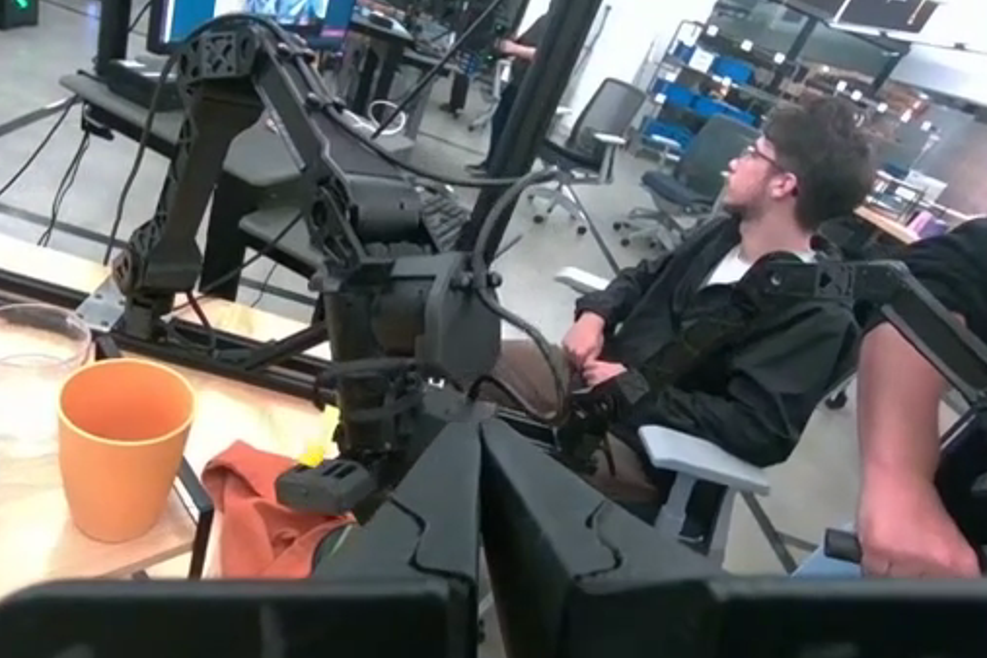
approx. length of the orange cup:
12.0 cm.
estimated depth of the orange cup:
41.7 cm.
